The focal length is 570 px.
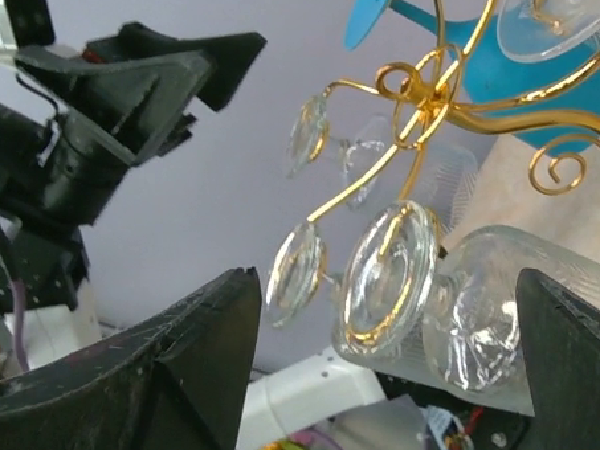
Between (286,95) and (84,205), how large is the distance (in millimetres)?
382

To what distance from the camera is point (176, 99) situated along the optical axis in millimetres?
380

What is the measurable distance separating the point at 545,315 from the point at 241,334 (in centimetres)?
6.7

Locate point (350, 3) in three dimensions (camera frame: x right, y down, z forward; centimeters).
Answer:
(6.8, -29.9, 75.8)

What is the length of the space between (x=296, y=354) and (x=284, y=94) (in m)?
0.418

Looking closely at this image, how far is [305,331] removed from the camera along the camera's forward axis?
0.937 metres

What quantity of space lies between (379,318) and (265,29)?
0.640 meters

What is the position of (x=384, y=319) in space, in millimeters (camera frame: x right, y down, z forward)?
(29, 32, 196)

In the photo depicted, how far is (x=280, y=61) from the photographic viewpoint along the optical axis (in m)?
0.780

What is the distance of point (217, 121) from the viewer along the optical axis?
2.628 feet

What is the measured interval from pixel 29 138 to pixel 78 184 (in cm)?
5.1

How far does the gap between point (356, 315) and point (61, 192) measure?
1.125 feet

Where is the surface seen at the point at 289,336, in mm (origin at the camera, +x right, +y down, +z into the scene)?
(-13, 178, 937)

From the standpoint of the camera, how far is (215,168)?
825 mm

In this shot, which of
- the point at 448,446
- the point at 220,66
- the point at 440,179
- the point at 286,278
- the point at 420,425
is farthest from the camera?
the point at 420,425

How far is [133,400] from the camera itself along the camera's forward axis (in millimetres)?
82

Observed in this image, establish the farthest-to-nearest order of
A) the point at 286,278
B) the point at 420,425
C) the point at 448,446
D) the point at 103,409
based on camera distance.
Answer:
1. the point at 420,425
2. the point at 448,446
3. the point at 286,278
4. the point at 103,409

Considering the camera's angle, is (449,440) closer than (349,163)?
No

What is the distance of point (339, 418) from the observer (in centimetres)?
90.8

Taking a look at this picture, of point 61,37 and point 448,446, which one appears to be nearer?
point 448,446

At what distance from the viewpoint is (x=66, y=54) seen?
438 millimetres

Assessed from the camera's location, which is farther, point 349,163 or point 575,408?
point 349,163

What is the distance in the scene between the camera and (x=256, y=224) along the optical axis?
33.93 inches
